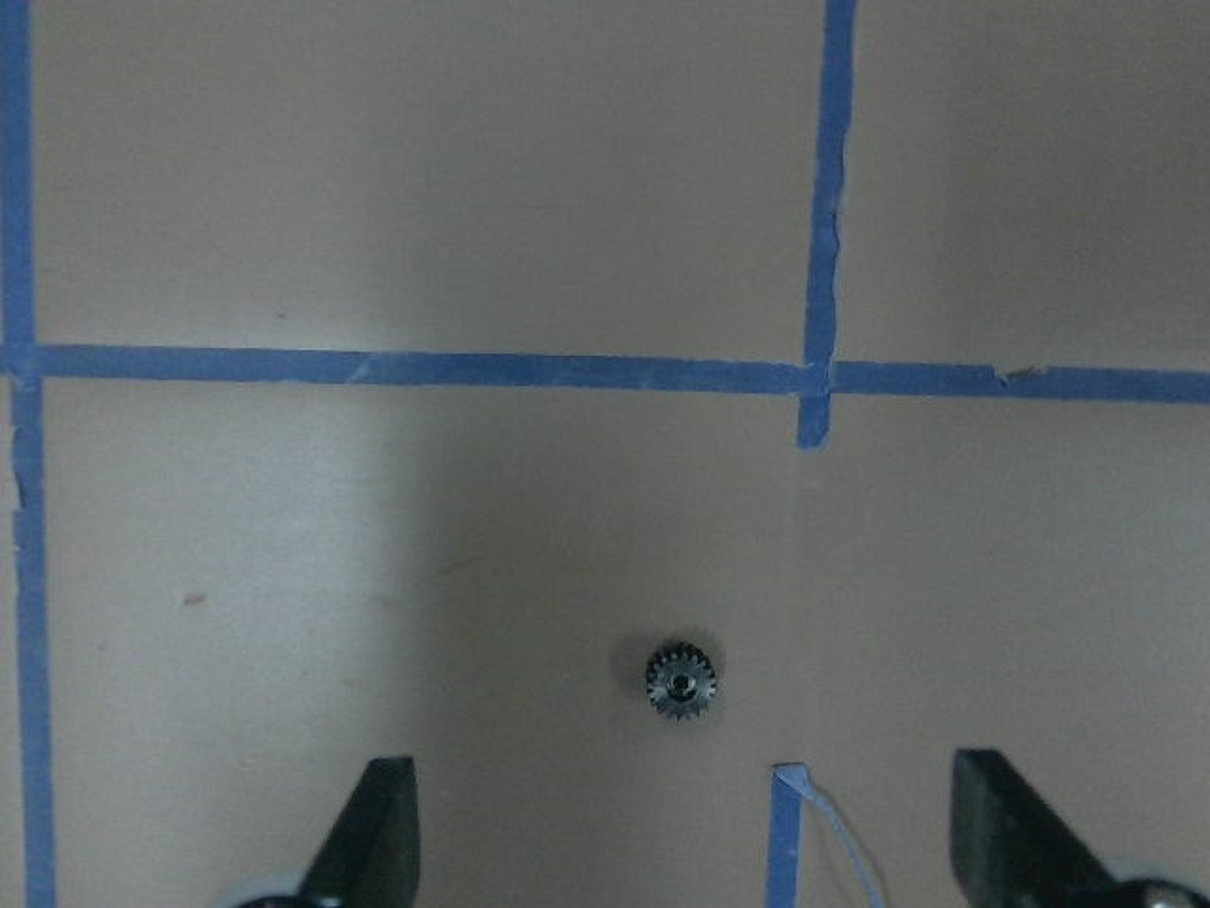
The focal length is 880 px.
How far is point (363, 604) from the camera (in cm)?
27.6
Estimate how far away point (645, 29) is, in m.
0.259
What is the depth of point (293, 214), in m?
0.264
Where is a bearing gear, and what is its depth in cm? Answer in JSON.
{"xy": [683, 681], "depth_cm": 27.3}
